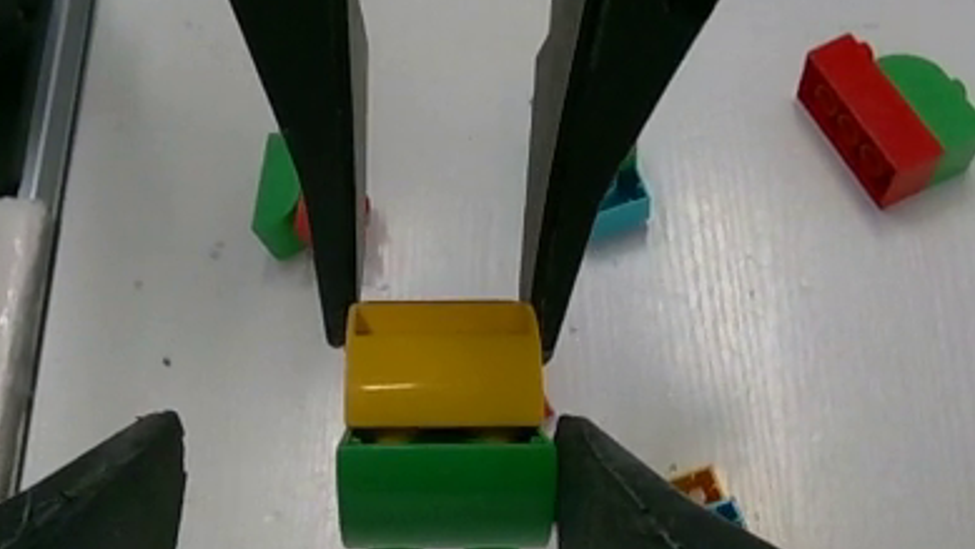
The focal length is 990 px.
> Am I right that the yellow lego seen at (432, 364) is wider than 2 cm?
yes
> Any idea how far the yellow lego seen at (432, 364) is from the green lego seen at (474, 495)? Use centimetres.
2.4
